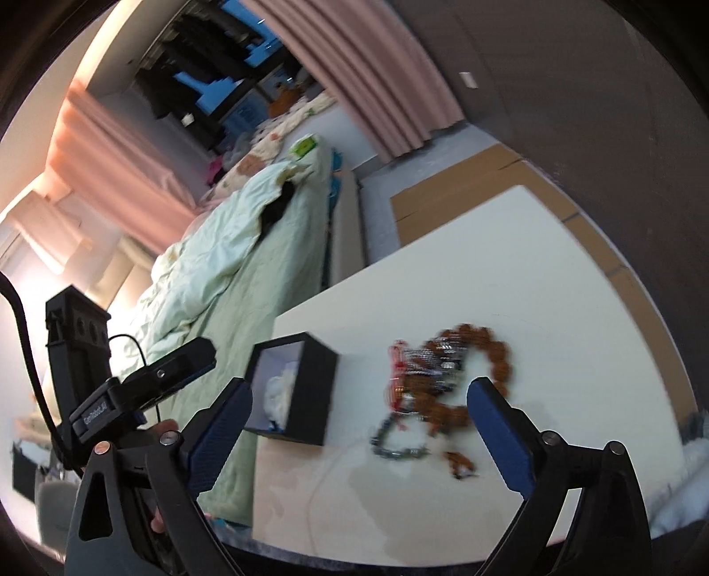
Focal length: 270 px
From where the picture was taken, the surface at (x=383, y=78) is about 1.084 meters away.
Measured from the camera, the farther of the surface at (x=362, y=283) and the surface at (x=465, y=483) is the surface at (x=362, y=283).
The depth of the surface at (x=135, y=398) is 0.099 meters.
